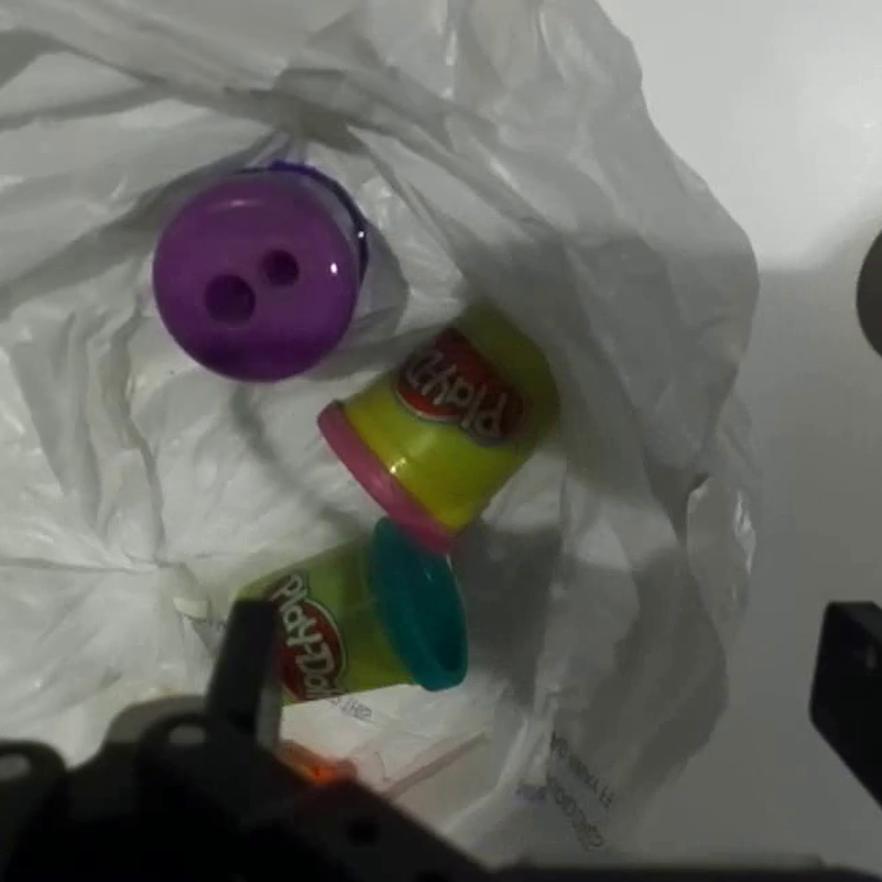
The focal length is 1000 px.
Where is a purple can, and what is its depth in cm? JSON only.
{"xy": [258, 281], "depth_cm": 21.8}
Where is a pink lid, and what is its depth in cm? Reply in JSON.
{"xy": [387, 484], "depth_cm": 24.4}
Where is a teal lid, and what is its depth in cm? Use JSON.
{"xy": [423, 609], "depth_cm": 26.0}
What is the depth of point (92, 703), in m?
0.323
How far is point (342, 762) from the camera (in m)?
0.329
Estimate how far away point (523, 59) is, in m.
0.199
